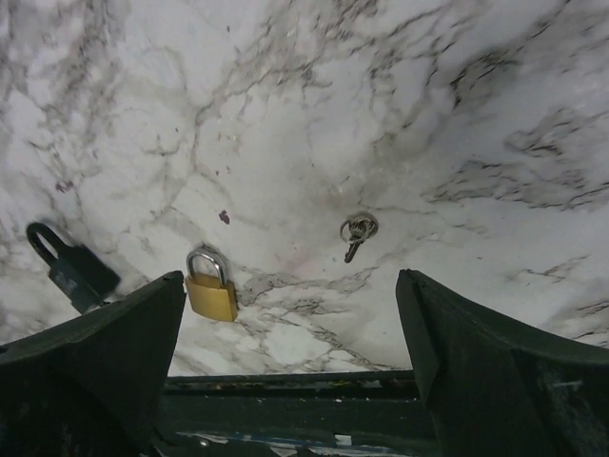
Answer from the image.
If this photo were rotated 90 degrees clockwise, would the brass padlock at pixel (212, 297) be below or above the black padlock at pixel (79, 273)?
below
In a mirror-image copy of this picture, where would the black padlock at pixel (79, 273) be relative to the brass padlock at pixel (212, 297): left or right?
right
